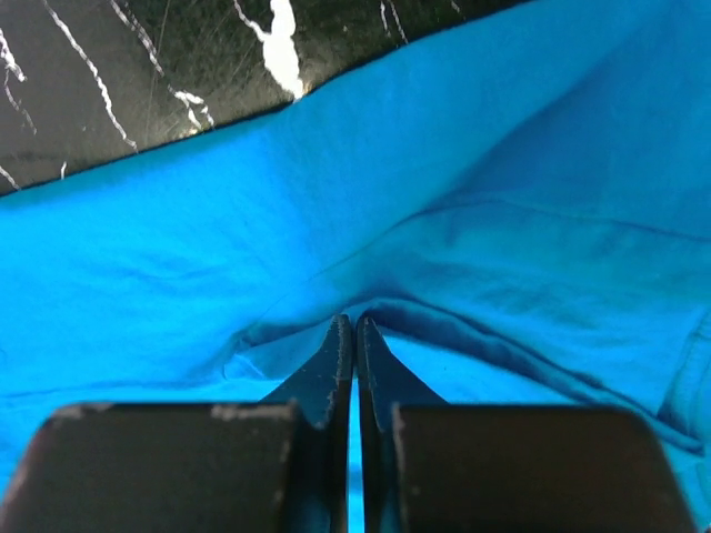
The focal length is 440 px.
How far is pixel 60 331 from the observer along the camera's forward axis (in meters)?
0.229

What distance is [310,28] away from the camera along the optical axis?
0.122 m

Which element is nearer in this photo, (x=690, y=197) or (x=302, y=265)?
(x=690, y=197)

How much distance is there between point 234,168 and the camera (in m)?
0.145

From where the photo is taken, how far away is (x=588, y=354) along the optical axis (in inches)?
6.19

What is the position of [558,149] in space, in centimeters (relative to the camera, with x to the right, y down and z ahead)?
(5.5, -3.4, 12.1)

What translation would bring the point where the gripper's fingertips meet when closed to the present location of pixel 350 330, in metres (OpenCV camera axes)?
(-0.001, -0.002, -0.017)

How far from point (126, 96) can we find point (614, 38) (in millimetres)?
146

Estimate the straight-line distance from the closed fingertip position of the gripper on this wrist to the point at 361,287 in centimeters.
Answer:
1.9

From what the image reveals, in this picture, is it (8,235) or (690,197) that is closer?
(690,197)

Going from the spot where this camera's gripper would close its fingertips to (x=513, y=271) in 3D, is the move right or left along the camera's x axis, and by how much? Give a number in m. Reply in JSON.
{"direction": "right", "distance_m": 0.053}

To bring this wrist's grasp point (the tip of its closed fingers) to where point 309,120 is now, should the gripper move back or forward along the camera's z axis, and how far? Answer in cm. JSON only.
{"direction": "back", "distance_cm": 2.1}

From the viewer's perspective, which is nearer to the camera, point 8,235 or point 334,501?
point 334,501

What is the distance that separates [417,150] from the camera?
0.126 metres

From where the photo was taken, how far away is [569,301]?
14.7cm

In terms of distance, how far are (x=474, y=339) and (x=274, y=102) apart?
10.8cm

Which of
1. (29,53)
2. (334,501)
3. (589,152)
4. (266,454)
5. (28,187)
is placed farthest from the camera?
(28,187)

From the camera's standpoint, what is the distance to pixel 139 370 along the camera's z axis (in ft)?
0.763

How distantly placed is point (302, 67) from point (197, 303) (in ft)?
0.367

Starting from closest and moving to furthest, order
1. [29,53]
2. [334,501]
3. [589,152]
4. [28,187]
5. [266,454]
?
[266,454] → [334,501] → [589,152] → [29,53] → [28,187]

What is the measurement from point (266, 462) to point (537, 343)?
0.478 feet

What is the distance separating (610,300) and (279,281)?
118 millimetres

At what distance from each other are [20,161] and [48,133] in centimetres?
2.3

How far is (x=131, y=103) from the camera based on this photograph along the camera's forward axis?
147 millimetres

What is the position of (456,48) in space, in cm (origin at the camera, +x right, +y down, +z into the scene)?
(2.4, -5.6, 10.9)

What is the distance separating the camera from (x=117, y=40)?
0.136 m

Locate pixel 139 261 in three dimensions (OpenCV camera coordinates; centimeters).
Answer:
(-9.4, -0.4, 18.5)
